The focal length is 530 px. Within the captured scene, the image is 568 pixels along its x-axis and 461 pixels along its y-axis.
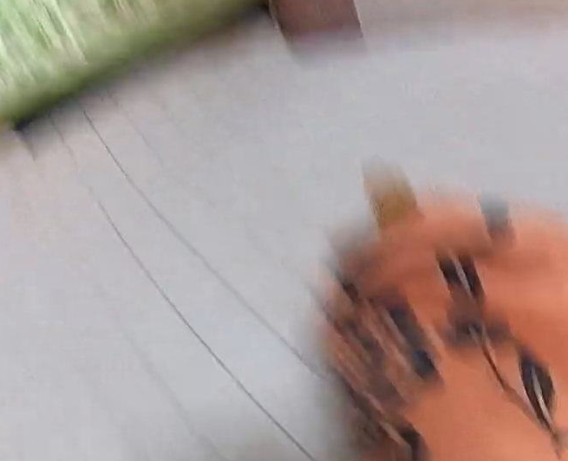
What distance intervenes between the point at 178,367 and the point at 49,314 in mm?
146

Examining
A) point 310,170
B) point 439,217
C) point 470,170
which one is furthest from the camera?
point 310,170

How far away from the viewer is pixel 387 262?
0.204m

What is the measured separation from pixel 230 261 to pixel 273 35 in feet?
1.266

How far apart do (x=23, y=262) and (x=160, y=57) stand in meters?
0.313

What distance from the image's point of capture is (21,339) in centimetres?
37.7

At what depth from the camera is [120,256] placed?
0.399 metres

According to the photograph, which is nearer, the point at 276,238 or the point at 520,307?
the point at 520,307

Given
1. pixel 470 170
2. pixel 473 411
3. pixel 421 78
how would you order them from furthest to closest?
pixel 421 78 > pixel 470 170 > pixel 473 411

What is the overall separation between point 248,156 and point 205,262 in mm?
118

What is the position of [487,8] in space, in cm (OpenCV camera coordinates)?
(20.6, -25.6, 52.6)

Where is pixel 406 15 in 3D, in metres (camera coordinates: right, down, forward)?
(0.121, -0.245, 0.554)

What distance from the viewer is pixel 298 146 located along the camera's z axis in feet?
1.419

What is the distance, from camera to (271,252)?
35.0 centimetres

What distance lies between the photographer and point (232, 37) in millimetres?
648

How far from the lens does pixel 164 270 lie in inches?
14.57

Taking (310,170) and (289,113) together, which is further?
(289,113)

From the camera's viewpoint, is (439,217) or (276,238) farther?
(276,238)

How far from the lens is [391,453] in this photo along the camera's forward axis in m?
0.151

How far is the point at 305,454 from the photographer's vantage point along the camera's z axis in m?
0.242

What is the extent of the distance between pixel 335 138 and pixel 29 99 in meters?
0.417

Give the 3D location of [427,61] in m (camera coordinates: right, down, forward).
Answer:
(0.130, -0.169, 0.493)

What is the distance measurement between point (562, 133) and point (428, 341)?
0.879ft
